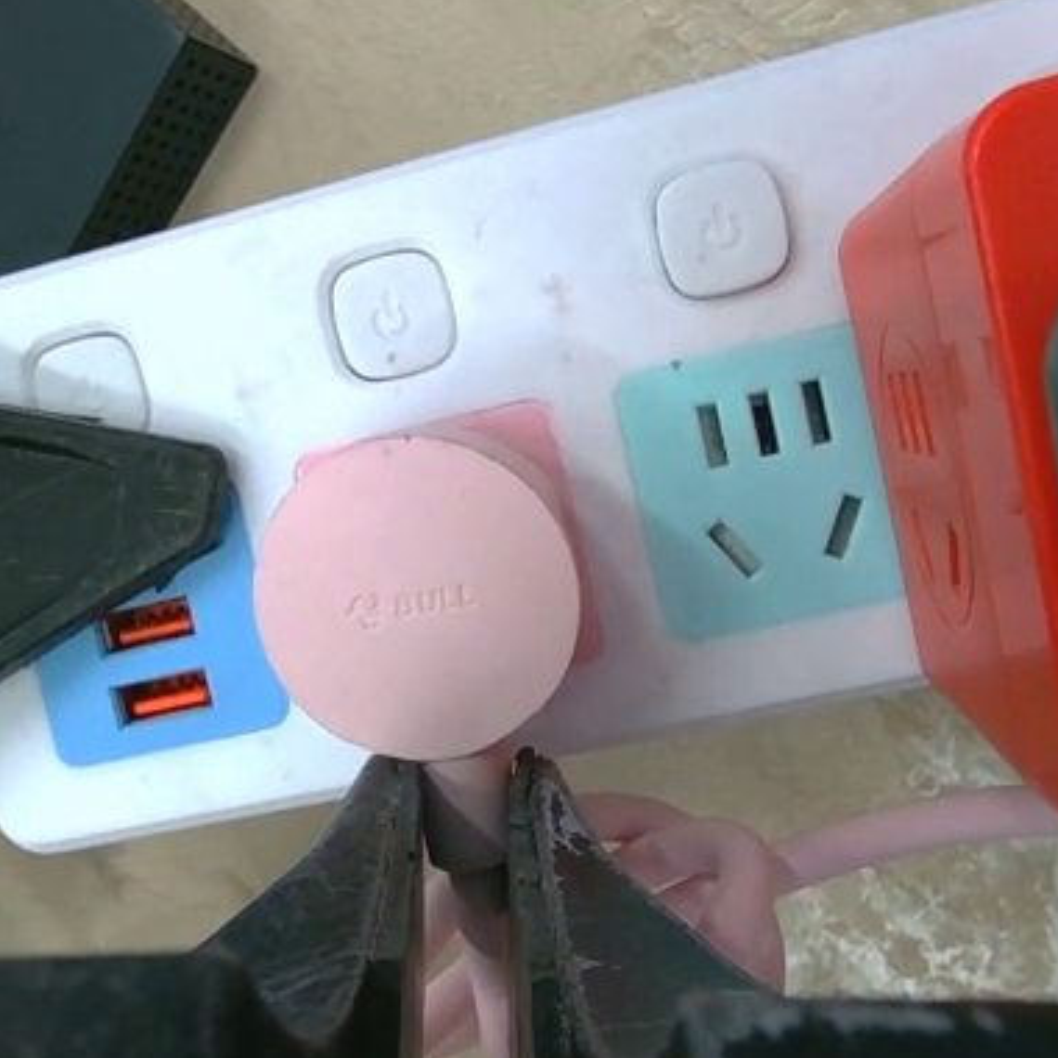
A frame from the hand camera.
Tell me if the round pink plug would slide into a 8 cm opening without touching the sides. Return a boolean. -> true
